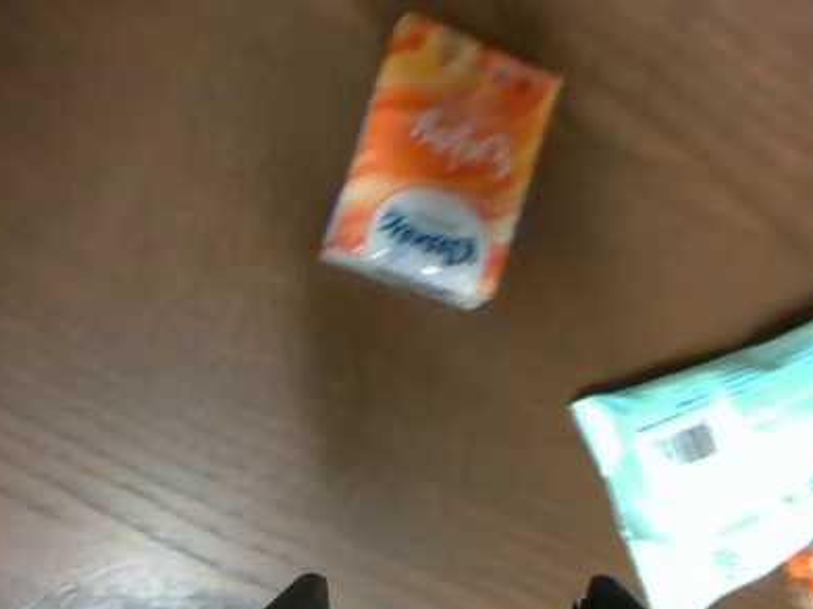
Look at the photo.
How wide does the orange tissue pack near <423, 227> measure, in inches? 2.0 inches
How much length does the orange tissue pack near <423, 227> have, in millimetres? 76 millimetres
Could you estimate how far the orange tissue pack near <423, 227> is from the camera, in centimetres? 19.8 centimetres
